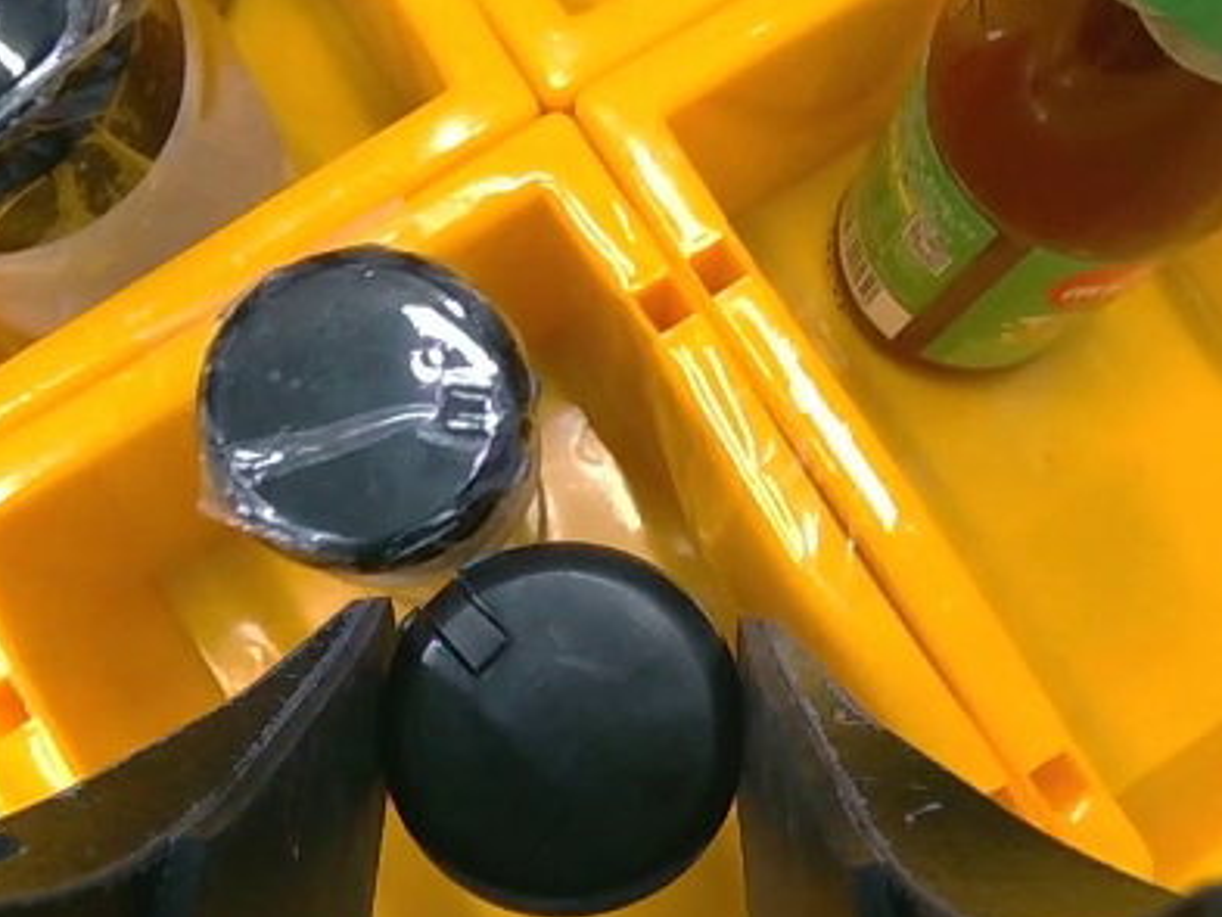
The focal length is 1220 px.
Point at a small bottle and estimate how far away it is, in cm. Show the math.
Location: (368, 393)
Edges: (200, 418), (533, 418)
Apparent size = 533 - 200 = 333 px
True size ≈ 4.0 cm
Distance = focal length * true size / apparent size = 1220 * 4.0 / 333 = 14.7 cm
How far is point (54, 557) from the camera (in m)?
0.192
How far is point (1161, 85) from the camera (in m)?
0.136
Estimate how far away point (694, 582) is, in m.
0.247
